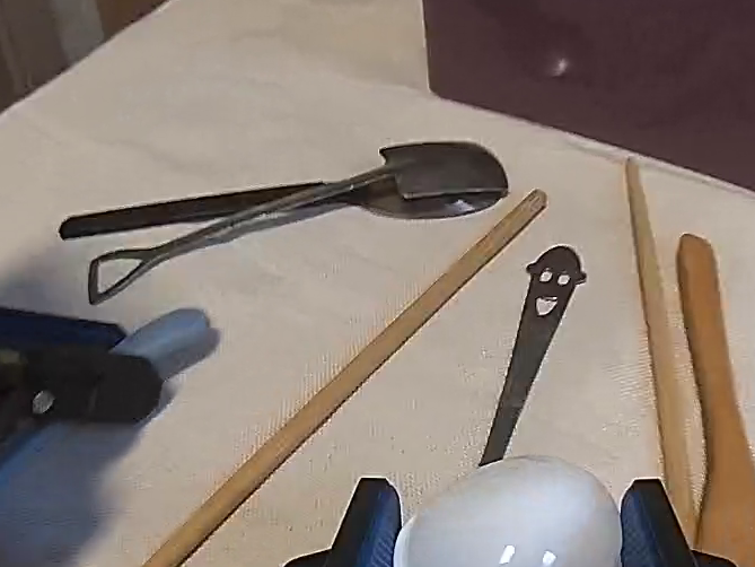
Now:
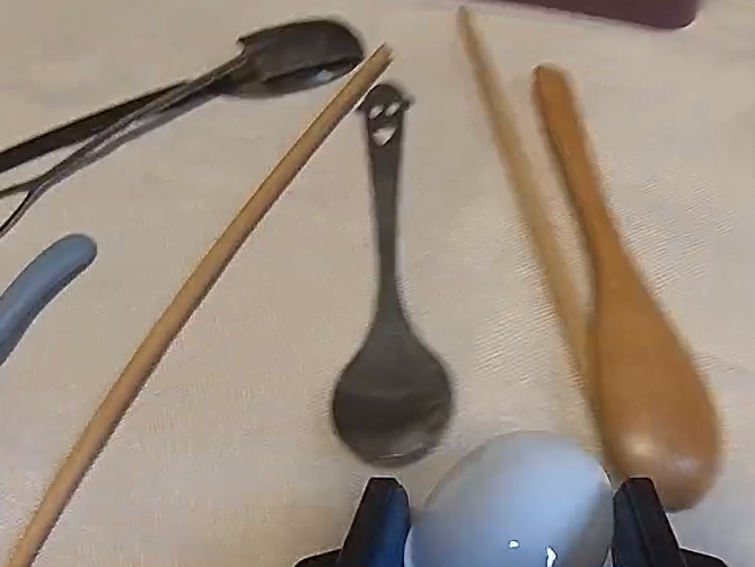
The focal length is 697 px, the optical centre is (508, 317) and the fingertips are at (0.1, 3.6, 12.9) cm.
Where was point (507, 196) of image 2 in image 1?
[638, 365]
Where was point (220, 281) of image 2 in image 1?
[342, 409]
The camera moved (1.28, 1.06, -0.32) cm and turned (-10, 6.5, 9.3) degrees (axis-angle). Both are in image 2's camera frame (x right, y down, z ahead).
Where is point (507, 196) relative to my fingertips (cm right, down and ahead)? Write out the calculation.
Same point in image 1: (638, 365)
Lens distortion: small
Without the rotation = (638, 365) rotated by (10, -6.5, -9.3) degrees = (554, 228)
Disparity in x = 554 - 507 = 47 px
Pixels from centre = 554 - 508 = 46 px
Depth = (focal length · move right - pixels from centre · move ahead) / disparity = (697 · 1.28 - 46 · (-0.32)) / 47 = (892.16 - (-14.72)) / 47 = 906.88 / 47 = 19.3 cm
Right of the camera = (x - centre x) · depth / focal length = (507 - 508) · 19.3 / 697 = 0.0 cm
Down from the camera = (y - centre y) · depth / focal length = (196 - 317) · 19.3 / 697 = -3.4 cm
From the fingertips = (right, down, depth) - fingertips = (0.0, -3.4, 19.3) - (0.1, 3.6, 12.9) = (-0.1, -7.0, 6.4) cm
Between the fingers? no
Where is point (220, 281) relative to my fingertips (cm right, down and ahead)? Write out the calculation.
Same point in image 1: (342, 409)
Lens distortion: too large to triangulate
Estimated depth ≈ 18.2 cm
Right of the camera ≈ -8.0 cm
Down from the camera ≈ -1.0 cm
From the fingertips = (right, down, depth) - fingertips = (-8.0, -1.0, 18.2) - (0.1, 3.6, 12.9) = (-8.1, -4.6, 5.3) cm
Between the fingers? no
